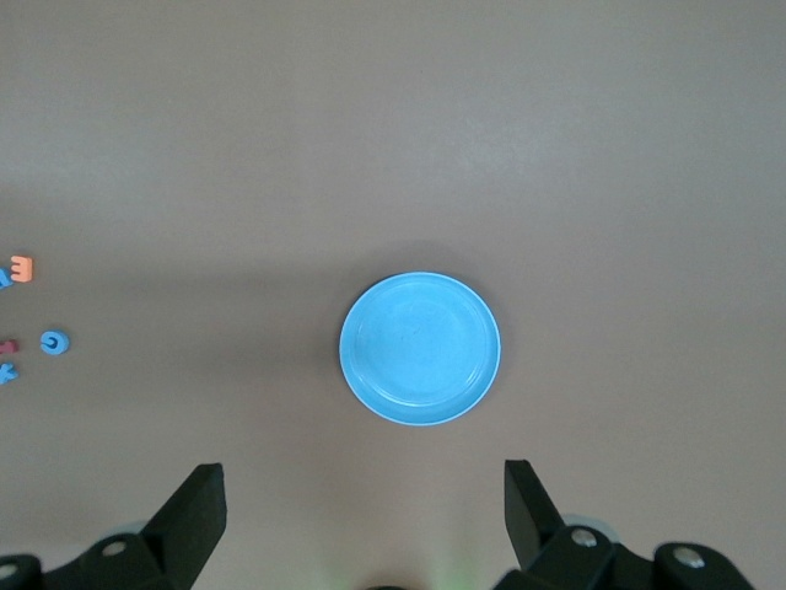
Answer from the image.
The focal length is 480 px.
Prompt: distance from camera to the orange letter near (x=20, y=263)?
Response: 23.3in

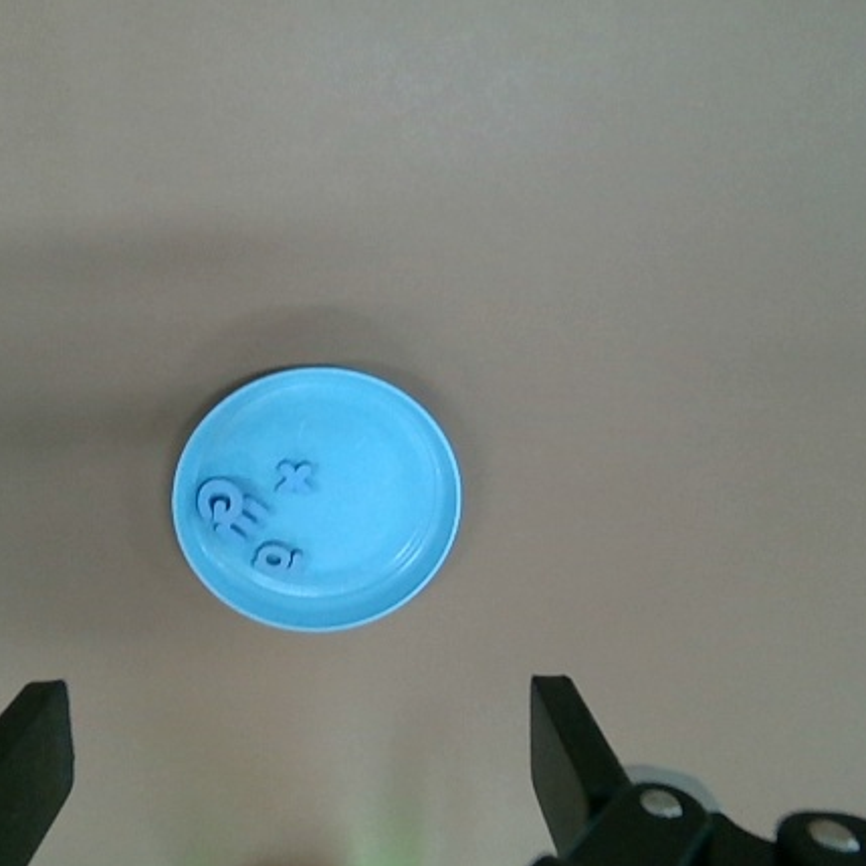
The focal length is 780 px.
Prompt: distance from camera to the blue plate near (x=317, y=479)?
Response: 21.5in

